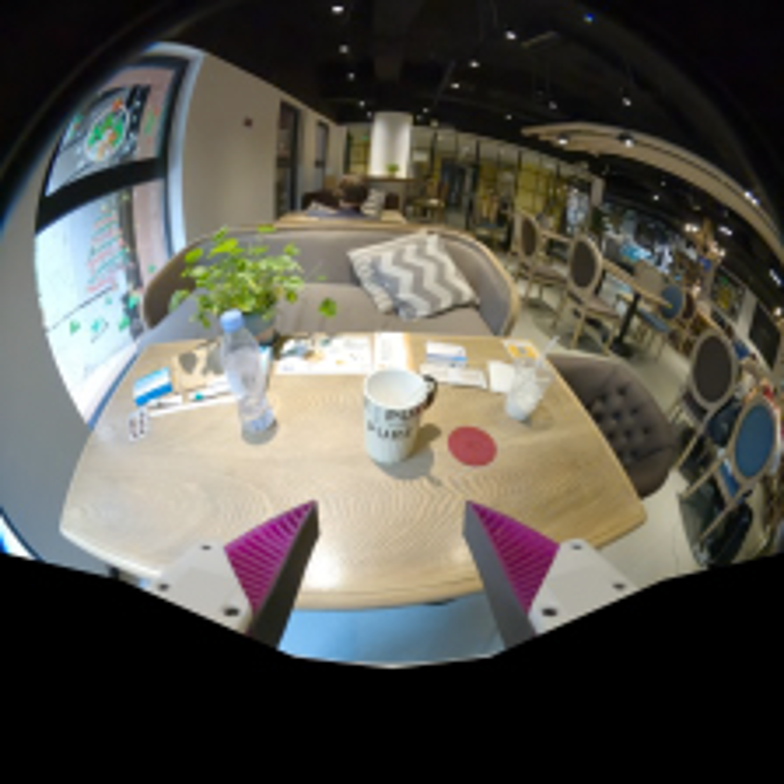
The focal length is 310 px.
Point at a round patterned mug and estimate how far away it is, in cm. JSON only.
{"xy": [397, 418], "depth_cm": 40.5}
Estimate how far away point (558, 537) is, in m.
0.387
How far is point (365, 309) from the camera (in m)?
1.374
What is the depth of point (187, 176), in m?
1.175
